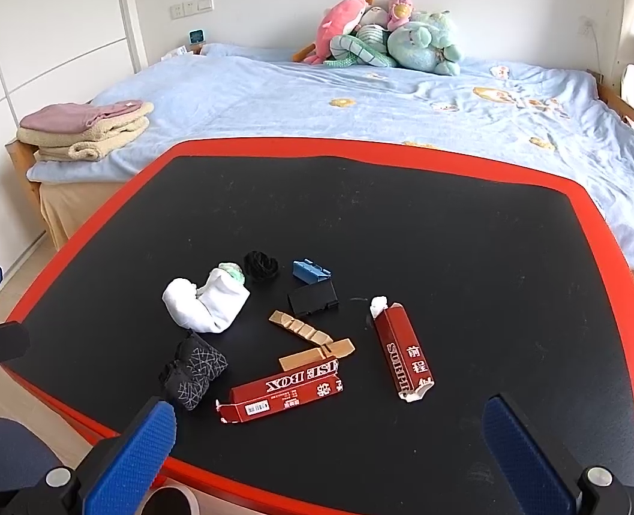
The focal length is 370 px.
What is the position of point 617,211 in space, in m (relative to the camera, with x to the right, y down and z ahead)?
(0.548, -0.103, 0.511)

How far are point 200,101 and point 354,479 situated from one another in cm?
110.8

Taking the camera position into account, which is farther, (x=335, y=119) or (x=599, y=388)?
(x=335, y=119)

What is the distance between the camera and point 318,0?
137.9 centimetres

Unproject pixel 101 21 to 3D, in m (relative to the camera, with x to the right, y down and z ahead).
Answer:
(-1.110, -1.263, 1.384)

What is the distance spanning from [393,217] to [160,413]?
362 millimetres

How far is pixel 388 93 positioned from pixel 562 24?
999 millimetres

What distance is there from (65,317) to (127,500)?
355 mm

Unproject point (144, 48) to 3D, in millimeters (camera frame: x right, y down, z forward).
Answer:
(-978, -1223, 1706)

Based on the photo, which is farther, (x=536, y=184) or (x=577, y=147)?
(x=577, y=147)

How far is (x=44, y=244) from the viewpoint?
4.413 ft

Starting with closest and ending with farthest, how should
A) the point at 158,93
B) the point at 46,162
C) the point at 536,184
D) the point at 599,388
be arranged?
the point at 599,388, the point at 536,184, the point at 46,162, the point at 158,93

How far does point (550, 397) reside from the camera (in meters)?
0.233

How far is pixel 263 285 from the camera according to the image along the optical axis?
351 millimetres

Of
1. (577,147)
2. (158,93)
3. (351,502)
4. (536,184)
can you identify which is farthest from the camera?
(158,93)

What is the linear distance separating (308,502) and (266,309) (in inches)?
6.88

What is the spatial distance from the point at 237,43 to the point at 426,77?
994 mm

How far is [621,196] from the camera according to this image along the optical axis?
0.535 metres

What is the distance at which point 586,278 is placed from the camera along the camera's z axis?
325mm

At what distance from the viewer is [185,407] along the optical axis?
25.5cm

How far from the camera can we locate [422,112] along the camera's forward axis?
871 millimetres

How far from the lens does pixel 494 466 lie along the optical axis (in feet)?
0.658

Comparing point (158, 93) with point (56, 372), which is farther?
point (158, 93)
